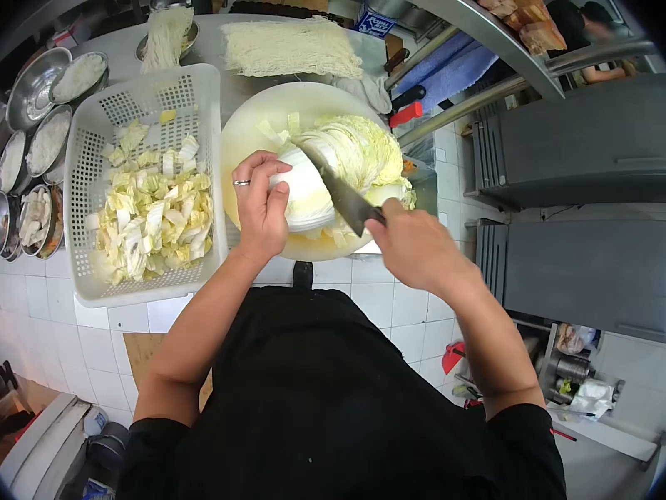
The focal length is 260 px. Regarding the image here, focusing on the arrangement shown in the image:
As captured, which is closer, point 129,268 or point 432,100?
point 129,268

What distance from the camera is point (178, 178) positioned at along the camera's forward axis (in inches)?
17.30

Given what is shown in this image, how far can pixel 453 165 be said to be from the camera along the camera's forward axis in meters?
1.634

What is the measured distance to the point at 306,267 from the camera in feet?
4.309

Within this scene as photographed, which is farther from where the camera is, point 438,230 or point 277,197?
point 277,197

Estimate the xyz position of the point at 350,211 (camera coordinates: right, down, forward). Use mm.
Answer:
(26, -57, 381)

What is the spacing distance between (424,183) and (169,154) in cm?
89.2

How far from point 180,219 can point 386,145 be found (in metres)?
0.388

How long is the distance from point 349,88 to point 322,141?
29.2cm

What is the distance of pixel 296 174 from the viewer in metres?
0.324

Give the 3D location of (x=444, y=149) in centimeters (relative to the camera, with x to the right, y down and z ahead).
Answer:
(79.5, -72.7, 161.6)

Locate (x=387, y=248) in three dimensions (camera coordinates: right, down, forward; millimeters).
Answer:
(62, -2, 286)

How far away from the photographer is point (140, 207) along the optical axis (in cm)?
39.0

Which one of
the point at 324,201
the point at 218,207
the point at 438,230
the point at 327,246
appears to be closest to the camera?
the point at 438,230

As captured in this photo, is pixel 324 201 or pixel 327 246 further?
pixel 327 246

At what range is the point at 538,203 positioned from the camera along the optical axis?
5.374 ft

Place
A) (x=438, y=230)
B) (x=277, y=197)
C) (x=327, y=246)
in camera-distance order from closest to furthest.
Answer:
(x=438, y=230), (x=277, y=197), (x=327, y=246)

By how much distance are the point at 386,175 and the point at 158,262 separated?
18.33 inches

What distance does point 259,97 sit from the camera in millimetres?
412

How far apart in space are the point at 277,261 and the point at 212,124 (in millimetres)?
922

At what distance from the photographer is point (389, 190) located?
48.6 centimetres

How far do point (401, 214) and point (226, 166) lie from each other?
30.4 cm

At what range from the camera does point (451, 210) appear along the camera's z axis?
5.383 ft
